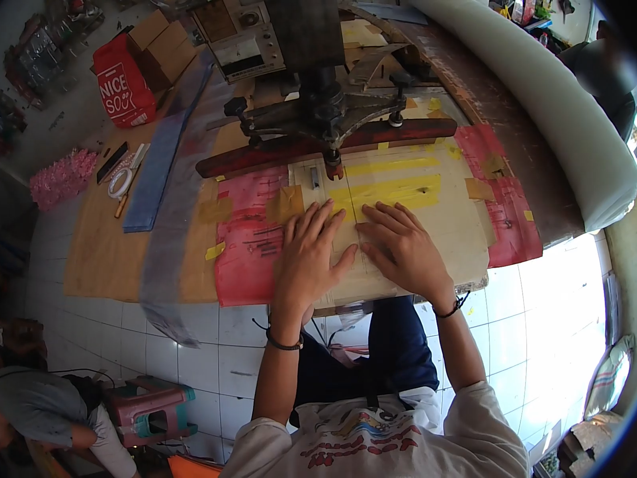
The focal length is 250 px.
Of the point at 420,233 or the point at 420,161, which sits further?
the point at 420,161

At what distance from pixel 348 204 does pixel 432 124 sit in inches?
8.52

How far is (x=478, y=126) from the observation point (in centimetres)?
41.5

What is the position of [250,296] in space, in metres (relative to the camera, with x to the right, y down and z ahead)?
(-0.107, 0.092, 0.373)

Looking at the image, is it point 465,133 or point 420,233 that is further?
point 465,133

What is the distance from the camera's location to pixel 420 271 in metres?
0.305

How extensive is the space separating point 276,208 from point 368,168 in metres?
0.177

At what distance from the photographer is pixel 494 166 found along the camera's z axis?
37.6 cm

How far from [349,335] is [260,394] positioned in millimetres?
821

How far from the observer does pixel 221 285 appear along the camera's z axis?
14.56 inches

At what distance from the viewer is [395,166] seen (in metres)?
0.408

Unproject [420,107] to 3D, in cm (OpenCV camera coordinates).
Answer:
(23.5, -28.9, 45.5)

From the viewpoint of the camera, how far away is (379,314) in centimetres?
57.2

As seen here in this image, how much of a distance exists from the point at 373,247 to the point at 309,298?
0.380ft

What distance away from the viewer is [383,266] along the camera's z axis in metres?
0.337

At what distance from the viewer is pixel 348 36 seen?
599 millimetres

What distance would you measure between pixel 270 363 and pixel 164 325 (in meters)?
0.243

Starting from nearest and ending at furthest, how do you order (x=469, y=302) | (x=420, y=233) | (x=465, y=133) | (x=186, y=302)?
(x=420, y=233), (x=186, y=302), (x=465, y=133), (x=469, y=302)

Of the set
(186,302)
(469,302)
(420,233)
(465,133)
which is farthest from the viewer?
(469,302)

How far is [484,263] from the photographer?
335 millimetres

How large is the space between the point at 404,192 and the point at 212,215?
0.345 m

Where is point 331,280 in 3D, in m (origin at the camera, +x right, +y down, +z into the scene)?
(0.019, 0.057, 0.332)

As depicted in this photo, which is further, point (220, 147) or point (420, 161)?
point (220, 147)
